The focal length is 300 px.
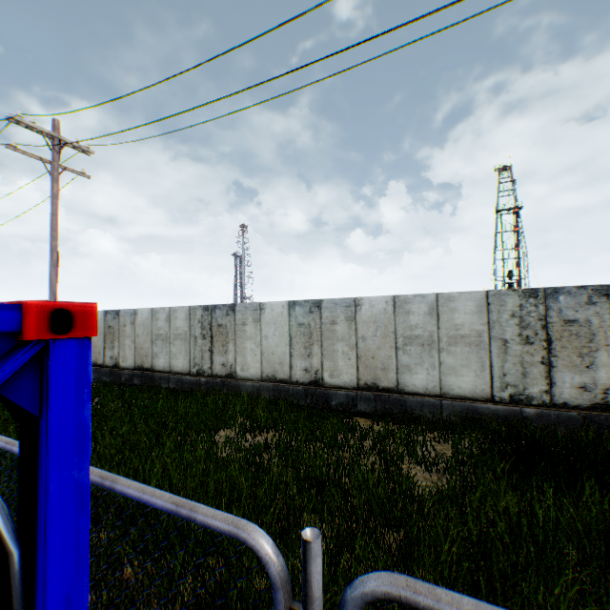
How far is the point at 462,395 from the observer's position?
27.3 ft

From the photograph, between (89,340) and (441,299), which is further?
(441,299)

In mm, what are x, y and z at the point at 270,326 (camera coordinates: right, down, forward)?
(-1281, 789, 11227)

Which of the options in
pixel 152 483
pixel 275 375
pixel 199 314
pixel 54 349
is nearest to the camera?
pixel 54 349

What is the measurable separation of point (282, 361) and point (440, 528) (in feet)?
24.7

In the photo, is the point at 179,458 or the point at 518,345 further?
the point at 518,345

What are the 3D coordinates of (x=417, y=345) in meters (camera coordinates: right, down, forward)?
(3.30, 1.18, 8.90)

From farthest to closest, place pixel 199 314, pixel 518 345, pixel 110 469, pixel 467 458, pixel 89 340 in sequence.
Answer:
pixel 199 314
pixel 518 345
pixel 467 458
pixel 110 469
pixel 89 340

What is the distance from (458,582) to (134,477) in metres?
5.21

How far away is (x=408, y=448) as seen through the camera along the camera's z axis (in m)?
6.74

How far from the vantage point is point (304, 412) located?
9250mm

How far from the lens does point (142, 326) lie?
14.5 meters

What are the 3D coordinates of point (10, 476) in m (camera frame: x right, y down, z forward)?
(-5.37, 3.12, 5.57)

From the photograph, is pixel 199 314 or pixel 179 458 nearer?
pixel 179 458

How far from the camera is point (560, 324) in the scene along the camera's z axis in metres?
7.44

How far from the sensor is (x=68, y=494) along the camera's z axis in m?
1.08

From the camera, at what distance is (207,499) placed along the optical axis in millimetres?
4766

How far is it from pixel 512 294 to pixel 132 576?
930 centimetres

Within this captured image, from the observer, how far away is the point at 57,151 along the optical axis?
1014cm

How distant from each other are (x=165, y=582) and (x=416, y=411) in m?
7.27

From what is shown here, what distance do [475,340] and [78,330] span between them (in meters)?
9.00

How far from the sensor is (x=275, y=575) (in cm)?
105

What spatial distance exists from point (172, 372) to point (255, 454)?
8.04 meters
